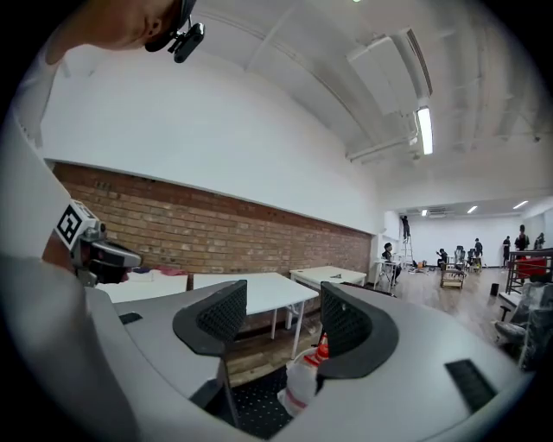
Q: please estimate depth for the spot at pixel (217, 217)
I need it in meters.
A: about 1.055 m
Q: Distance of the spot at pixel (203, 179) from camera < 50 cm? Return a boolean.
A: false
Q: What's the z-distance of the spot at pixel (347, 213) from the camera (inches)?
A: about 80.7 in
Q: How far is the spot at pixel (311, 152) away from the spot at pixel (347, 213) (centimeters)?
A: about 116.0 cm
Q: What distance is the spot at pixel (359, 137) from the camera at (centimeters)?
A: about 205.9 cm
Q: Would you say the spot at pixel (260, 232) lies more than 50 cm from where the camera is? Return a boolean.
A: true
